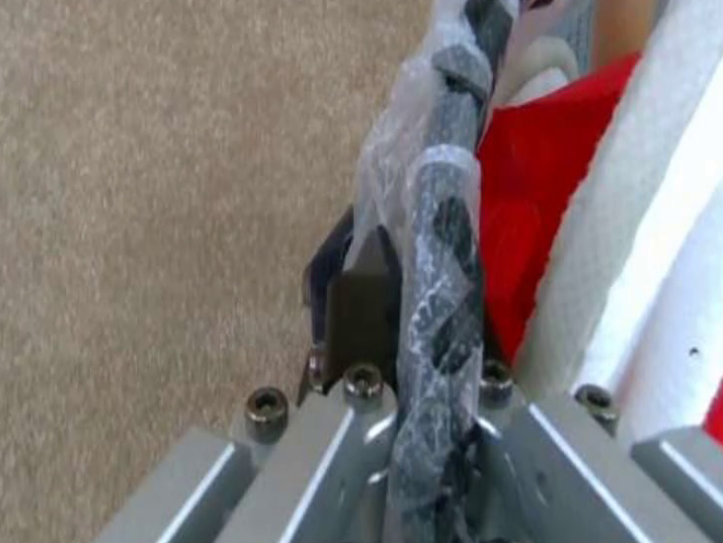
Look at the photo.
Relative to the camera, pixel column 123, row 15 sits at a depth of four hundred thirteen millimetres.
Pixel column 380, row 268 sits one hundred twenty millimetres from the camera.
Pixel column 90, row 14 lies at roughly four hundred six millimetres from the camera.
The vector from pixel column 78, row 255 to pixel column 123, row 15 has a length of one hundred sixty-six millimetres.
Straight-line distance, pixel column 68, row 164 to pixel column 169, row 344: one hundred thirty-seven millimetres.
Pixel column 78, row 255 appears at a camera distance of three hundred sixty-seven millimetres.
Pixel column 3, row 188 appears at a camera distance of three hundred sixty-four millimetres.
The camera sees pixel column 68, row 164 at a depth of three hundred seventy-eight millimetres.
